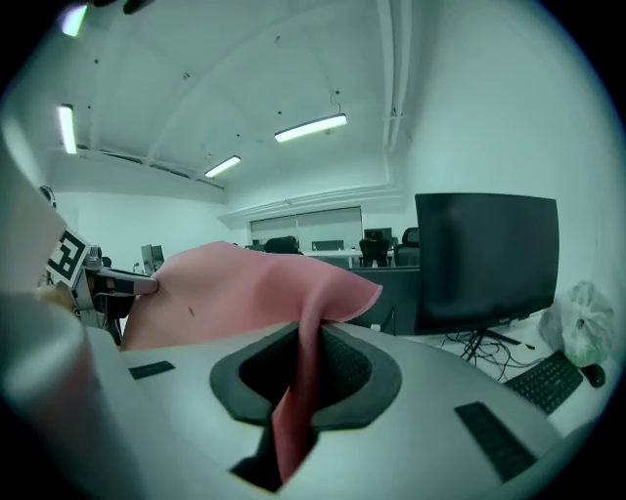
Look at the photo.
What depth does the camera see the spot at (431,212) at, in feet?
0.9 feet.
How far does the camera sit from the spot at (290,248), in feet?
4.5 feet.
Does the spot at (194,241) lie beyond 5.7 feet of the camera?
Yes.
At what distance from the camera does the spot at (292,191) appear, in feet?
12.0 feet.
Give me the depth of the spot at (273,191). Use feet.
12.7 feet.
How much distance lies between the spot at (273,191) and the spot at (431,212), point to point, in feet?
13.4 feet.
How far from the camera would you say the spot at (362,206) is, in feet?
10.6 feet.
